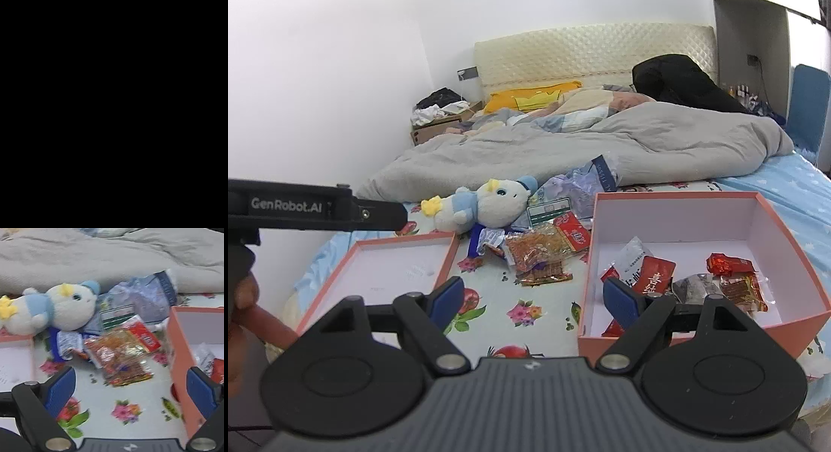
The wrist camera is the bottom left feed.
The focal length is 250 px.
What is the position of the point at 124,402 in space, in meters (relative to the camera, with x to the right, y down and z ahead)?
(0.024, 0.124, 0.472)

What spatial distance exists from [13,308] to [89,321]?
18.7cm

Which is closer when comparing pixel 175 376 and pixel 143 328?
pixel 175 376

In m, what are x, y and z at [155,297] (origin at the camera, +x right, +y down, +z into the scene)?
(0.108, -0.105, 0.604)

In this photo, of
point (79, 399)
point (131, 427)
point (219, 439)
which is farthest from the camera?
point (79, 399)

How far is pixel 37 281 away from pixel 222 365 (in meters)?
0.52

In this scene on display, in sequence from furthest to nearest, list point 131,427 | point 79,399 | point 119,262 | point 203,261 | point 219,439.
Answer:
point 203,261 > point 119,262 > point 79,399 > point 131,427 > point 219,439

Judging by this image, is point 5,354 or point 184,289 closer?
point 5,354

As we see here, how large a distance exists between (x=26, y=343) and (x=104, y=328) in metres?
0.19

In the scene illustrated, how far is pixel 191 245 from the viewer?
90.2cm

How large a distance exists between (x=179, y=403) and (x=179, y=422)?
4.5cm

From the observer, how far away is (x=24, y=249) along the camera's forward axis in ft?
2.40

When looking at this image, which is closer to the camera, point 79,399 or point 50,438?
point 50,438

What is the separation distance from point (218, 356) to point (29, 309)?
0.47 meters

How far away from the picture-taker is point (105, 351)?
53.8cm

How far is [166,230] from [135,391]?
2.396 feet

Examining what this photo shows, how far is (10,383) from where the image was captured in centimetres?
47.3

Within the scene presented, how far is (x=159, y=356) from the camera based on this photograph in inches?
22.54

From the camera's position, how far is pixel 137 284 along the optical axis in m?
0.63

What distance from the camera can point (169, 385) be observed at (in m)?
0.51

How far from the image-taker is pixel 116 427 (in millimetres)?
428

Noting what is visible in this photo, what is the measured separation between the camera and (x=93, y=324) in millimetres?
593

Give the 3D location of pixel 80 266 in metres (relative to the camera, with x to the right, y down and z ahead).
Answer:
(-0.098, -0.220, 0.713)
